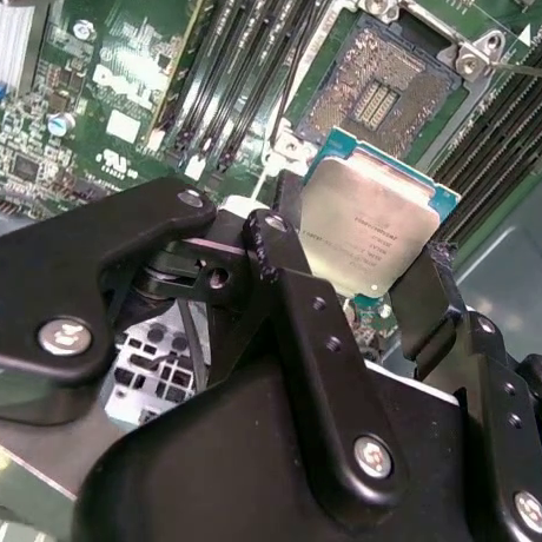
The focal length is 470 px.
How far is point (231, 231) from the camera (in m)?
0.111
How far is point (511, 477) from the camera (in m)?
0.072
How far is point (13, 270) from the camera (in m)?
0.065
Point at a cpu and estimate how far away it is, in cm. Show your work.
Pixel: (368, 224)
Opposite edges: (303, 188), (418, 254)
Apparent size = √((418 − 303)² + (254 − 188)²) = 133 px
Physical size ≈ 4.2 cm
Distance = focal length × physical size ÷ apparent size = 470 × 4.2 ÷ 133 = 14.8 cm
